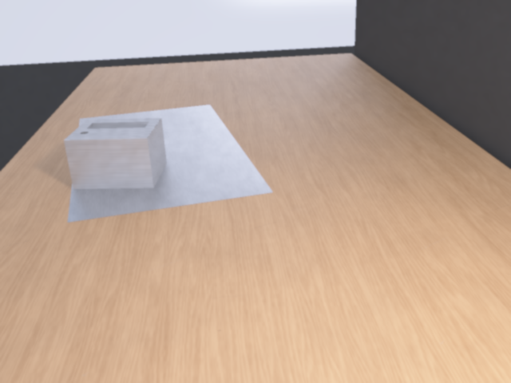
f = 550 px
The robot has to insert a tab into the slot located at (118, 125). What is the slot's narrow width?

about 26 millimetres

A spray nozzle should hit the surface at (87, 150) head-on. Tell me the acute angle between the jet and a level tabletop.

about 0 degrees

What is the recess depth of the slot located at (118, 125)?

about 4 millimetres

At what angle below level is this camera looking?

about 24 degrees

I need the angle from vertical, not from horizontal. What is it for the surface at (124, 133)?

about 90 degrees

